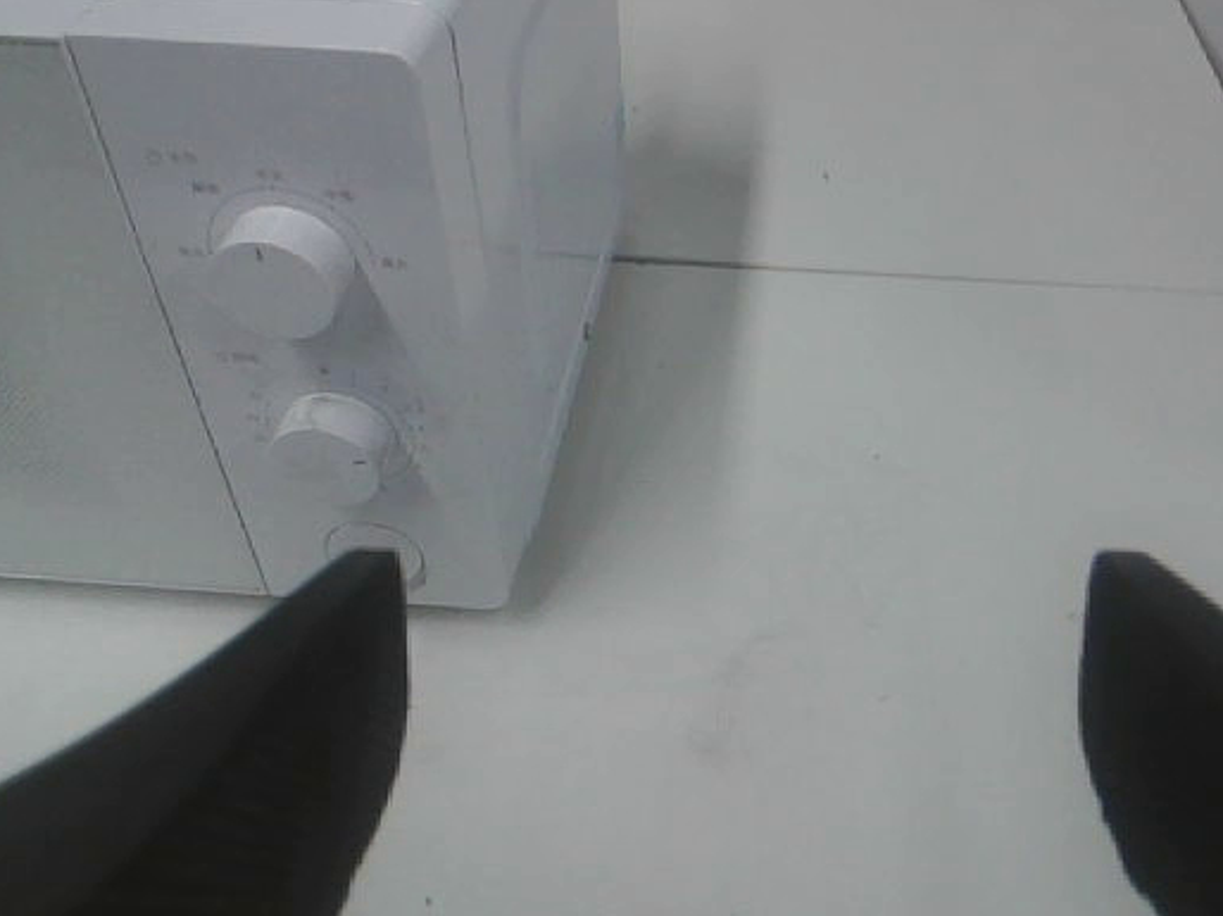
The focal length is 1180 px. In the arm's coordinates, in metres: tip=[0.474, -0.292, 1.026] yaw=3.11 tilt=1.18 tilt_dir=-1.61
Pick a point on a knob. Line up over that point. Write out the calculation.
Knob: at (281, 267)
Spot straight below the gripper: below the image
Gap right in the image: about -0.125 m
Gap up in the image: about 0.190 m
Image right, in the arm's axes = (cos(yaw), sin(yaw)) = (cos(3.11), sin(3.11)) = (-1.000, 0.032)
Image up, in the arm's axes = (-sin(yaw), cos(yaw)) = (-0.032, -1.000)
Move = gap right * image right + gap up * image up = -0.125 * (-1.000, 0.032) + 0.190 * (-0.032, -1.000) = (0.119, -0.194) m
Target = tip + move = (0.474, -0.292) + (0.119, -0.194) = (0.593, -0.486) m
Length of the move = sqrt(0.119^2 + (-0.194)^2) = 0.228 m
Lined up to begin with (within 0.02 m)? 0.228 >= 0.02, so no
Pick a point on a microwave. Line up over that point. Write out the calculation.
Microwave: at (308, 113)
Spot straight below the gripper: below the image
Gap right in the image: about -0.114 m
Gap up in the image: about 0.208 m
Image right, in the arm's axes = (cos(yaw), sin(yaw)) = (cos(3.11), sin(3.11)) = (-1.000, 0.032)
Image up, in the arm's axes = (-sin(yaw), cos(yaw)) = (-0.032, -1.000)
Move = gap right * image right + gap up * image up = -0.114 * (-1.000, 0.032) + 0.208 * (-0.032, -1.000) = (0.107, -0.212) m
Target = tip + move = (0.474, -0.292) + (0.107, -0.212) = (0.581, -0.504) m
Length of the move = sqrt(0.107^2 + (-0.212)^2) = 0.237 m
Lined up to begin with (within 0.02 m)? 0.237 >= 0.02, so no
